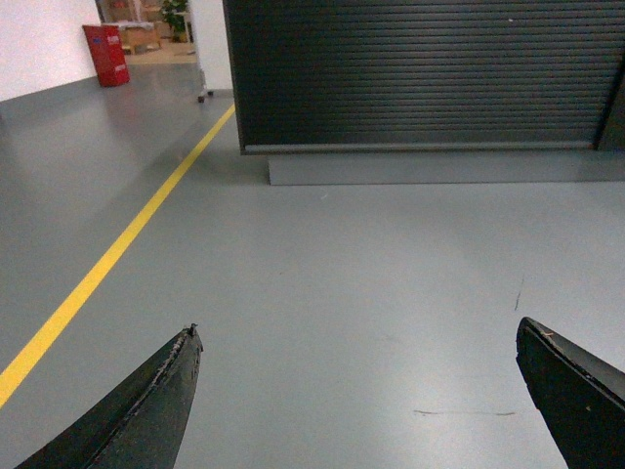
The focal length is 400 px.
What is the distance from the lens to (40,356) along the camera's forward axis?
2.672 ft

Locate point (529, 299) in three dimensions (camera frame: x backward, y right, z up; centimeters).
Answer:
(-94.2, 49.9, -13.8)

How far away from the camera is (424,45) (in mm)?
1231

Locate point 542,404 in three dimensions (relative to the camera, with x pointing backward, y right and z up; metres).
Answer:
(-0.090, 0.051, -0.037)

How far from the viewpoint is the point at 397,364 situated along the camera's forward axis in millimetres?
776

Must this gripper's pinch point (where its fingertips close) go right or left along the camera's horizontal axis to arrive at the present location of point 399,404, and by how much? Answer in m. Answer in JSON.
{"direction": "right", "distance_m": 0.130}

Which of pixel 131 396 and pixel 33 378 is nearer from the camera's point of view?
pixel 131 396

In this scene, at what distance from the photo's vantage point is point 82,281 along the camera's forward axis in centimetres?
102.0

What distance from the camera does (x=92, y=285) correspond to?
39.80 inches

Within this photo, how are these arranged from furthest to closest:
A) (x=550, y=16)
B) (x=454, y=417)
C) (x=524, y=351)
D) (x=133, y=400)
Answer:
(x=550, y=16), (x=454, y=417), (x=524, y=351), (x=133, y=400)

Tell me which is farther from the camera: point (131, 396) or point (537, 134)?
point (537, 134)

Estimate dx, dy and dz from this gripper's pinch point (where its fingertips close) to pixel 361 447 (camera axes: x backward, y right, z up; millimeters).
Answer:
(-533, 55, -311)

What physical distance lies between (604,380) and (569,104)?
1.537 meters

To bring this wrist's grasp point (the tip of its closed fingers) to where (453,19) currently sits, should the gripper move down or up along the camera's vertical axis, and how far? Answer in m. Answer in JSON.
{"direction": "up", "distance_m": 0.706}

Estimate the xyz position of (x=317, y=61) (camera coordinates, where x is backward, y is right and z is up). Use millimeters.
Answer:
(-1261, -15, 585)

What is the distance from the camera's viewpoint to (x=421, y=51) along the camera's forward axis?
48.78 inches

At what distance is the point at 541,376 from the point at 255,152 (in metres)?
1.395

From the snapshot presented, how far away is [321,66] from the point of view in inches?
49.97

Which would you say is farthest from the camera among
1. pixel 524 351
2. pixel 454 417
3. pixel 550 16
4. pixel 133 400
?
pixel 550 16

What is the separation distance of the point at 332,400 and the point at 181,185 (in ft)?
3.758

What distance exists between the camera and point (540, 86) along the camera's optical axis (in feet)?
4.200

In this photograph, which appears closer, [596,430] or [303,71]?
[596,430]

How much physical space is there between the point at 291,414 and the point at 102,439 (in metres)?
0.675

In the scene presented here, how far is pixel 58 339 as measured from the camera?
85.0cm

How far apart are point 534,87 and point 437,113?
0.320 meters

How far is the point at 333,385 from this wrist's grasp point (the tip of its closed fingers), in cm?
68.2

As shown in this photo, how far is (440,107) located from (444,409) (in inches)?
39.30
